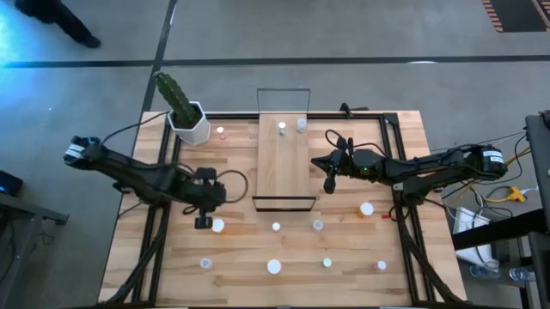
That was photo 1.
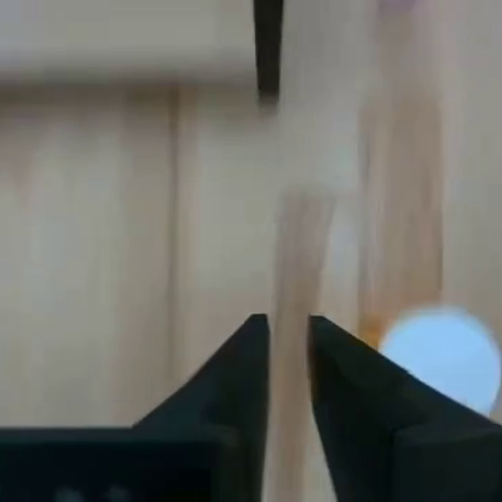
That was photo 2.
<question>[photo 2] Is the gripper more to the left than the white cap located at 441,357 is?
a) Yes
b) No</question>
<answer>a</answer>
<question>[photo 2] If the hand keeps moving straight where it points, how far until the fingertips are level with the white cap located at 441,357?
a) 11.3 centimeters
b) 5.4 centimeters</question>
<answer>b</answer>
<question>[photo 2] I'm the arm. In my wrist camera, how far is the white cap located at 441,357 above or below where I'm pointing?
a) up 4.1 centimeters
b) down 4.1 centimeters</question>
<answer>b</answer>
